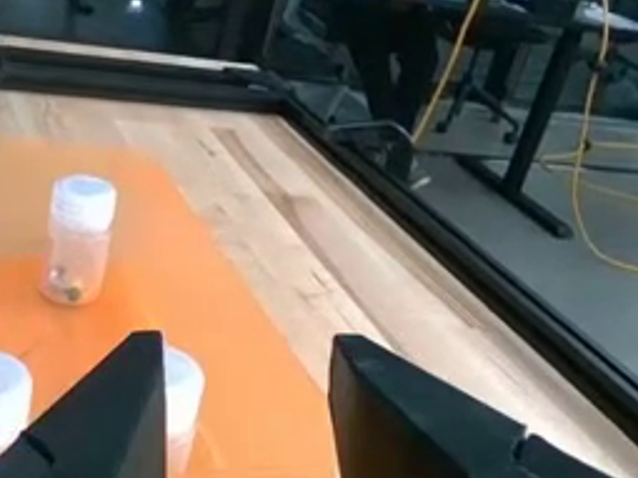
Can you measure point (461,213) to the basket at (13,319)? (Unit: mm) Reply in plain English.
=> I'd say 2767mm.
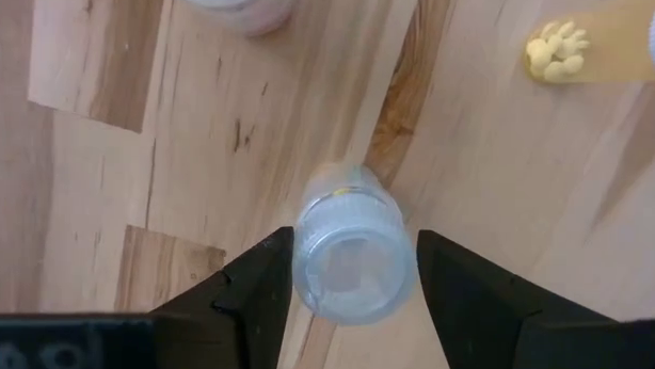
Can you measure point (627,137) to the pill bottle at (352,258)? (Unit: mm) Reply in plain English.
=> I'd say 134mm.
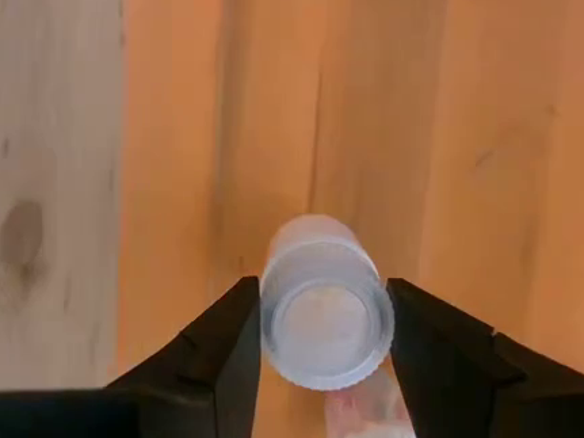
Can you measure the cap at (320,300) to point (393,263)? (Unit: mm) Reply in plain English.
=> I'd say 78mm.
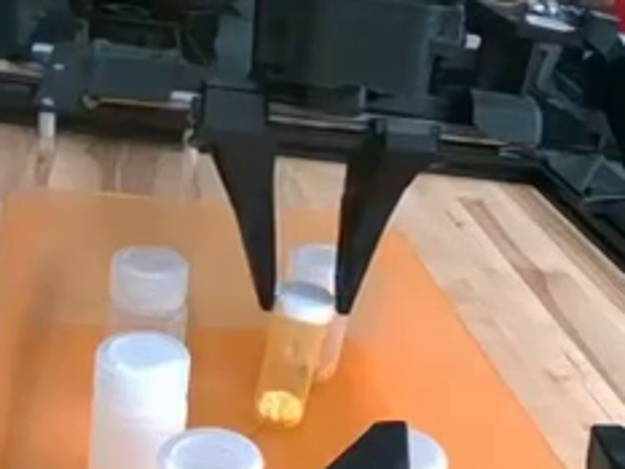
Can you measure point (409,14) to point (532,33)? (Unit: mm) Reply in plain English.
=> I'd say 2228mm.
